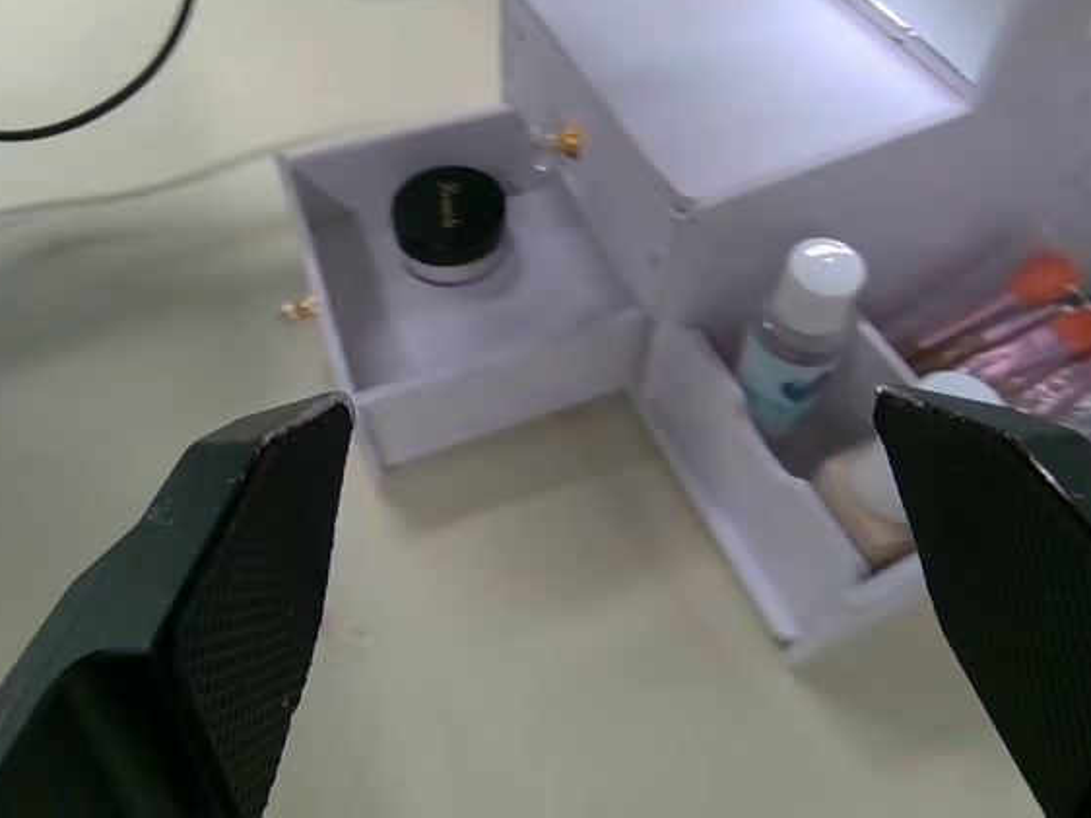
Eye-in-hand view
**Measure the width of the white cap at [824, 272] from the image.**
About 0.022 metres across.

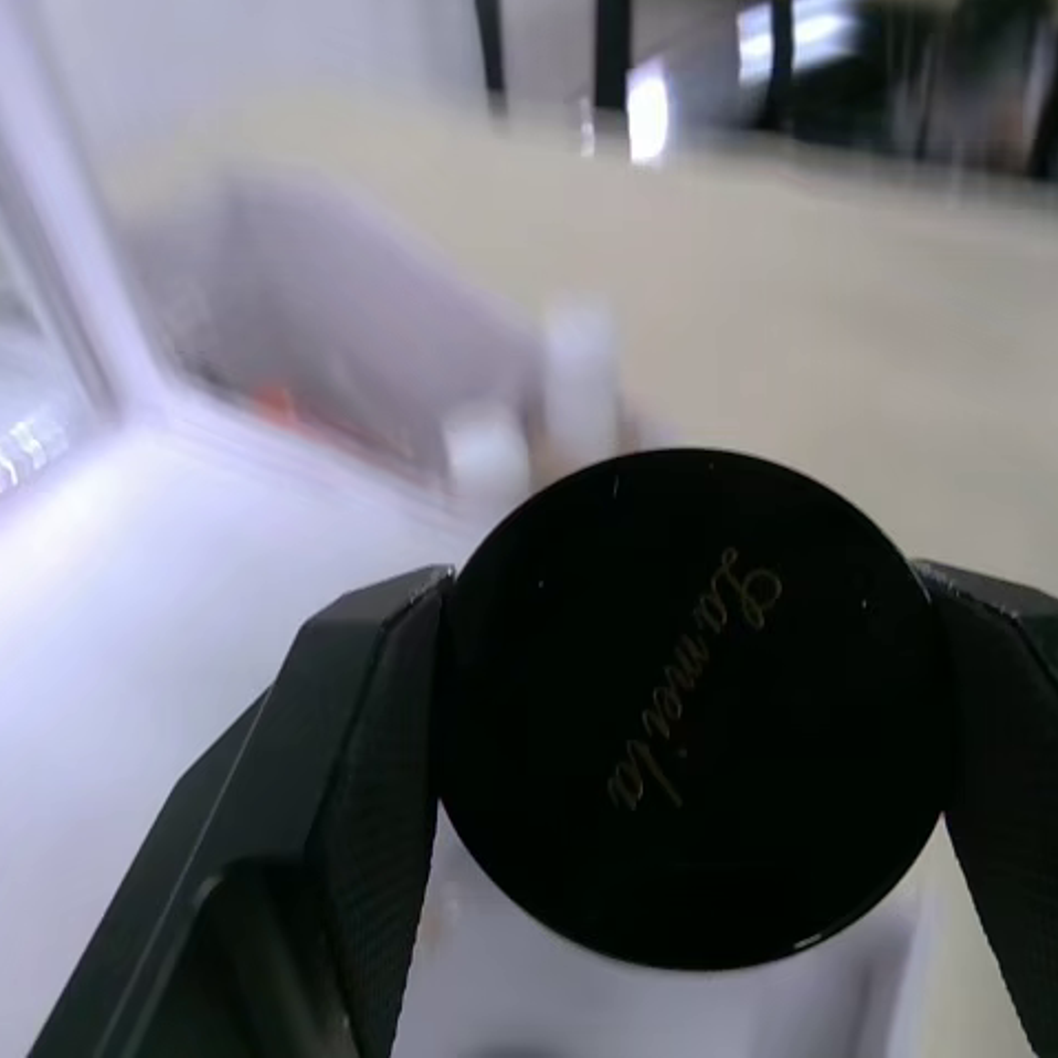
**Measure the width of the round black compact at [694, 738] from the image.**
About 0.048 metres across.

